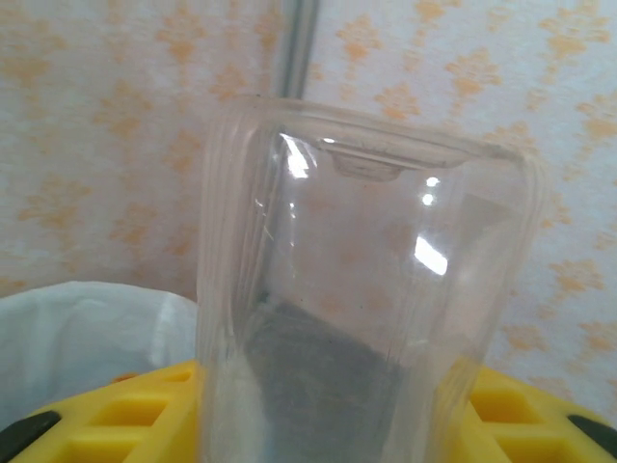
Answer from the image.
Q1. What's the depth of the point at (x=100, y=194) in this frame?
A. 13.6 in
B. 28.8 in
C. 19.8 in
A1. A. 13.6 in

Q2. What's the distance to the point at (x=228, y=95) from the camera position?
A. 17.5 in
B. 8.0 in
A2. A. 17.5 in

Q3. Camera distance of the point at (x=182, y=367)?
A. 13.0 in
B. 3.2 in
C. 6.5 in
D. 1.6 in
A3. B. 3.2 in

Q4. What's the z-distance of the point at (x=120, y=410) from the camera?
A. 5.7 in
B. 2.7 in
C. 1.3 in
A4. B. 2.7 in

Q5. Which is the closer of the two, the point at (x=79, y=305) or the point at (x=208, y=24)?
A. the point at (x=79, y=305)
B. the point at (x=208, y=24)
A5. A. the point at (x=79, y=305)

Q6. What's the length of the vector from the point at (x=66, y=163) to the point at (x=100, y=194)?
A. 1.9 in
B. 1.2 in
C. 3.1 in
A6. A. 1.9 in

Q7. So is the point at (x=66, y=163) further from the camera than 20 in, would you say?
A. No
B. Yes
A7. A. No

